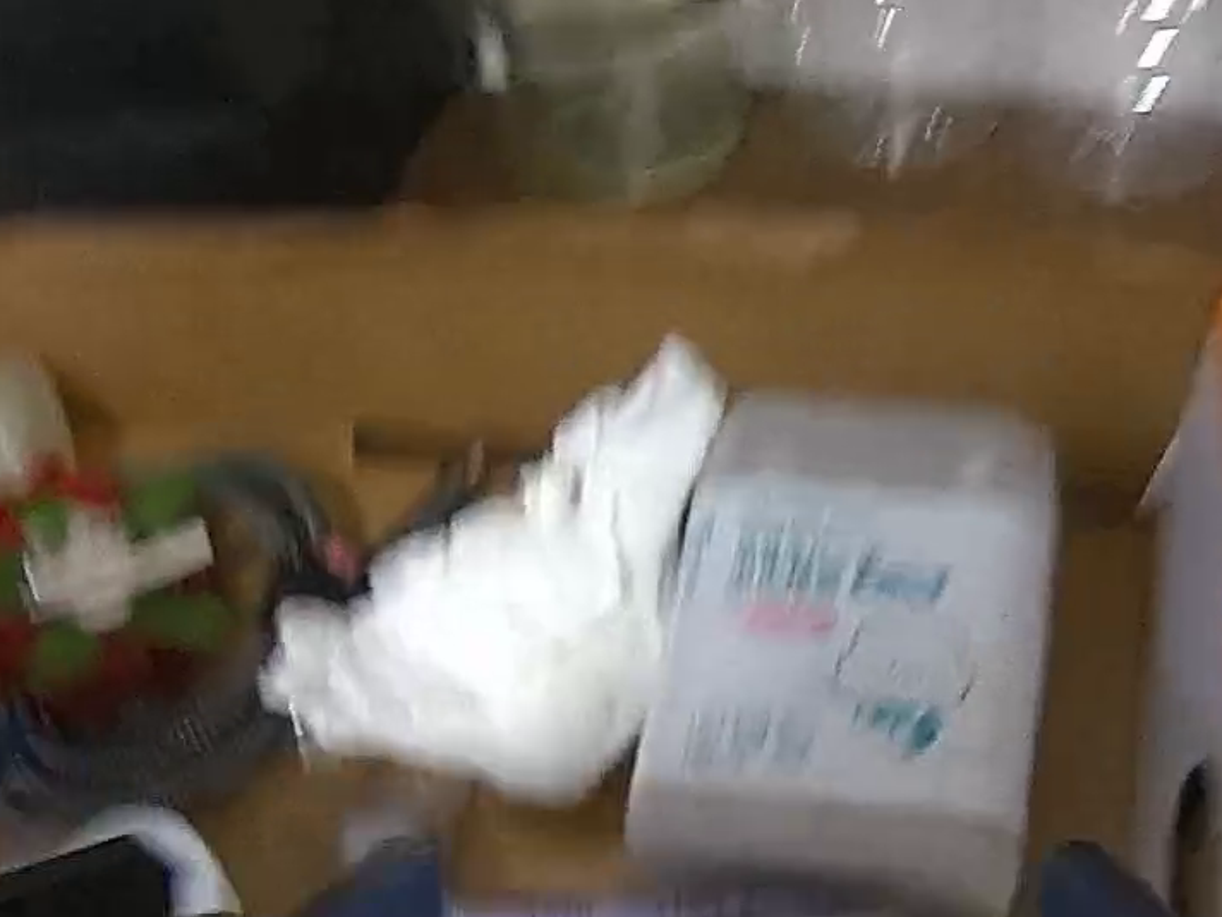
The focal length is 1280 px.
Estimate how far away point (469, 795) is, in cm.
23.2
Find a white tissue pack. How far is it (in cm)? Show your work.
Pixel: (848, 699)
Edge pixels: (673, 606), (1042, 682)
Size in pixels = √((1042 − 673)² + (682 − 606)²) = 377 px
Physical size ≈ 6.1 cm
Depth = focal length × physical size ÷ size in pixels = 1280 × 6.1 ÷ 377 = 20.7 cm
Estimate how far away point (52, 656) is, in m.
0.23
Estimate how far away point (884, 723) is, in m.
0.19
